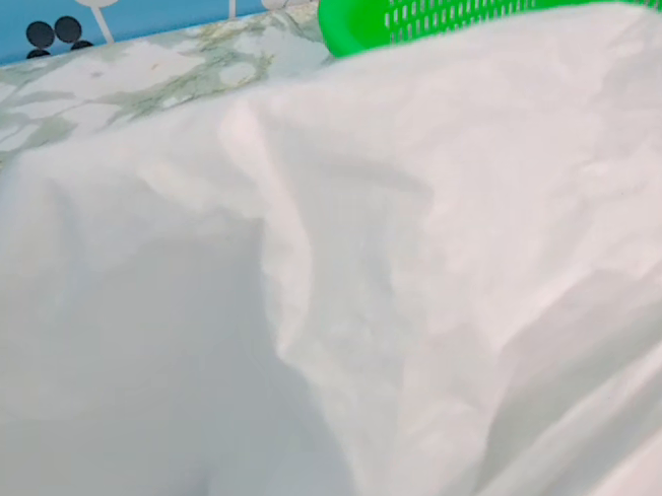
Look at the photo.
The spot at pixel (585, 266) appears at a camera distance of 0.093 meters.
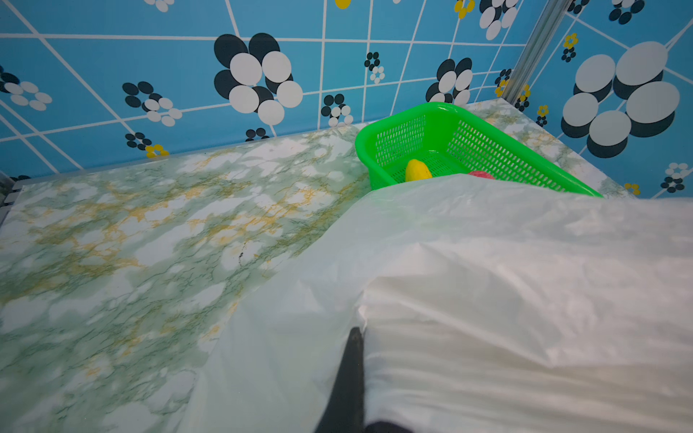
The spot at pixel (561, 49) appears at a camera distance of 0.630 meters.
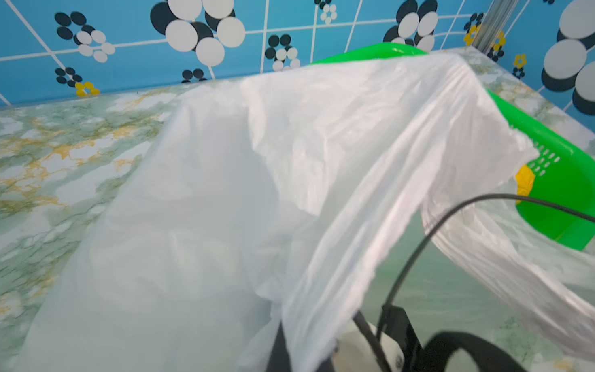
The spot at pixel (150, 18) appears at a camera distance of 0.450 meters.
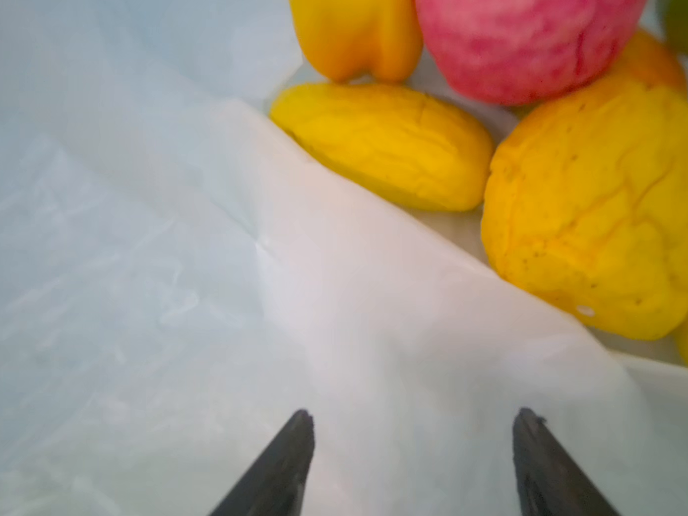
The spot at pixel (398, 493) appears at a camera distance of 0.137 meters.
